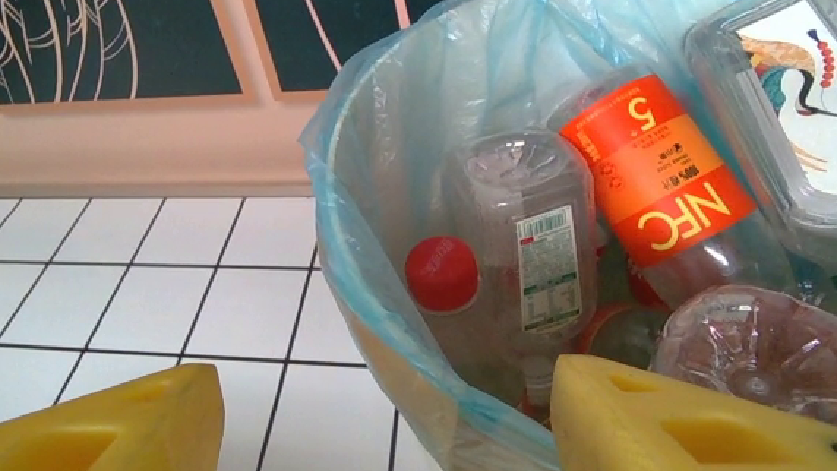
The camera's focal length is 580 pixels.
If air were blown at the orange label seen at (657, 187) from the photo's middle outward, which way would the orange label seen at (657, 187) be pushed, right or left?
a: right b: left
a
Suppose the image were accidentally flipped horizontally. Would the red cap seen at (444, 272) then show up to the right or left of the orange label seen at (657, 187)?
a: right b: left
a
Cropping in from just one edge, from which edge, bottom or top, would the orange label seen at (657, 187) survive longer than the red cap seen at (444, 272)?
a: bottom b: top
a
